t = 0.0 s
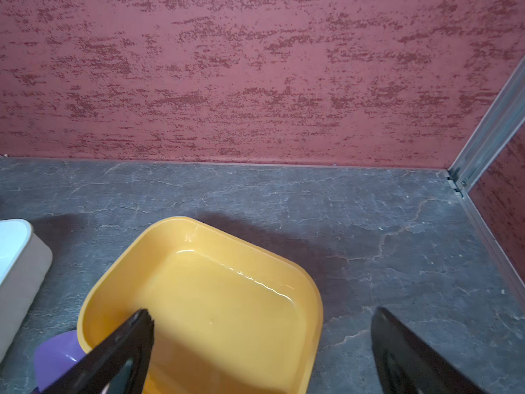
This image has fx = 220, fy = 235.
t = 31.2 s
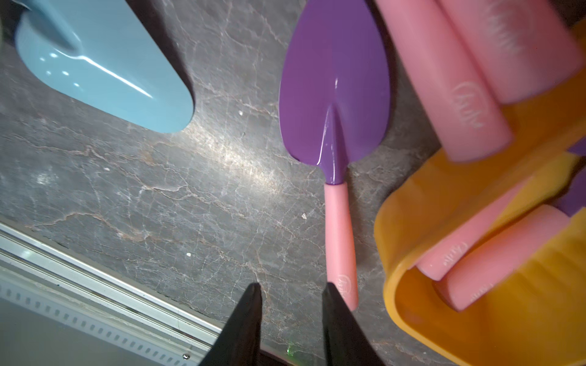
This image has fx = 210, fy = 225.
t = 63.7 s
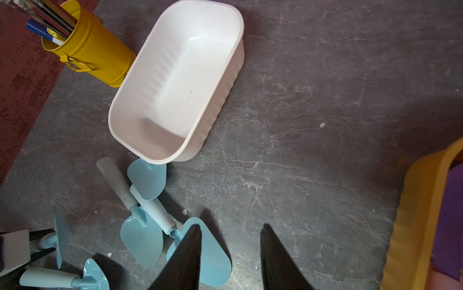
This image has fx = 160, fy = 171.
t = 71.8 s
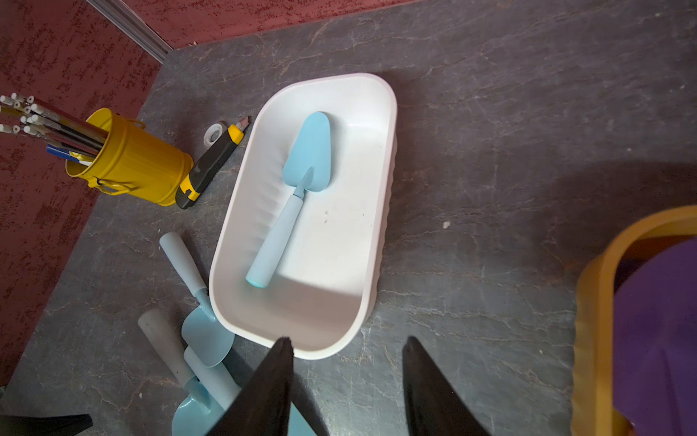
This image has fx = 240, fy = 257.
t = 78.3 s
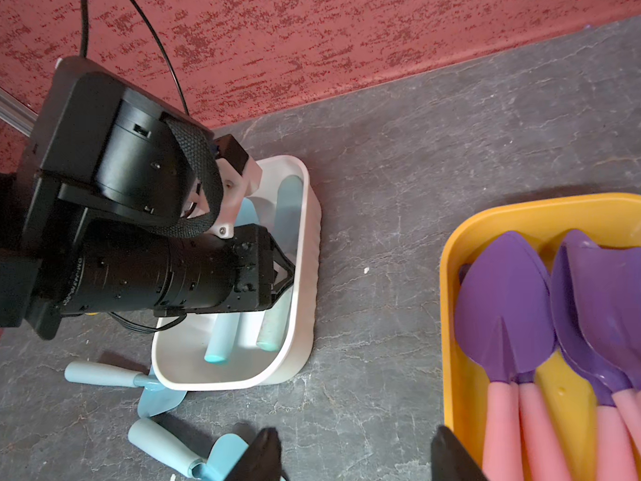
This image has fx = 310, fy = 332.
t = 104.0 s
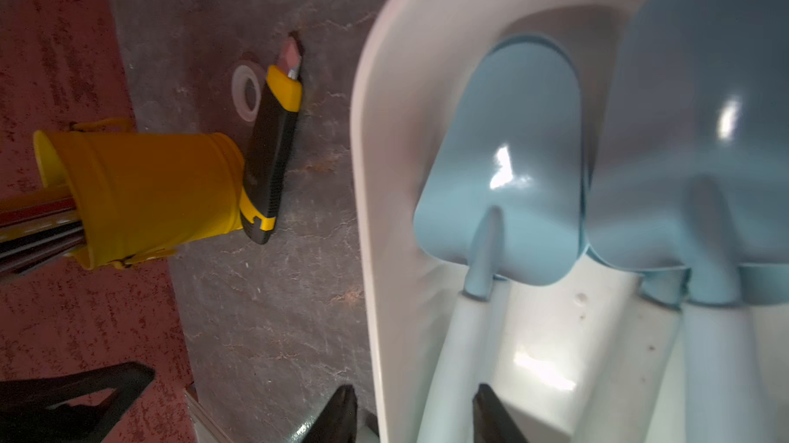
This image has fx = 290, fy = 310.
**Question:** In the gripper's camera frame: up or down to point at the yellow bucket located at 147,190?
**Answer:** The gripper should go up.

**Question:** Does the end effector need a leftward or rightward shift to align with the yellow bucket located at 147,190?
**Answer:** Left, I think.

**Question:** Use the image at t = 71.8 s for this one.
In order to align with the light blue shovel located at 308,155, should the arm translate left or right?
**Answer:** Looks like left.

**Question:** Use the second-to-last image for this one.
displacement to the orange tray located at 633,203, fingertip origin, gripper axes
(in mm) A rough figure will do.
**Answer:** Roughly 197 mm to the right, 28 mm up and 154 mm forward.

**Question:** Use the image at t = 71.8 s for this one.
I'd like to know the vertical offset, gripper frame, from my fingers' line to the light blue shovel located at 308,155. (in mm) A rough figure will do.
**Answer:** Move 15 mm up.

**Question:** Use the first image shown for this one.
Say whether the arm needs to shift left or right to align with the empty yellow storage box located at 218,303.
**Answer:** The answer is left.

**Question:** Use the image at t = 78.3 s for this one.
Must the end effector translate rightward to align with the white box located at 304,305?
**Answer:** No.

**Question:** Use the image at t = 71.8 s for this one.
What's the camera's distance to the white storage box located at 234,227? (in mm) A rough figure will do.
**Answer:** It's about 255 mm away.

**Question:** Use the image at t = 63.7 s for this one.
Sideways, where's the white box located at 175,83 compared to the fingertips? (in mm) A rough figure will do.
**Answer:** Best guess: 108 mm to the left.

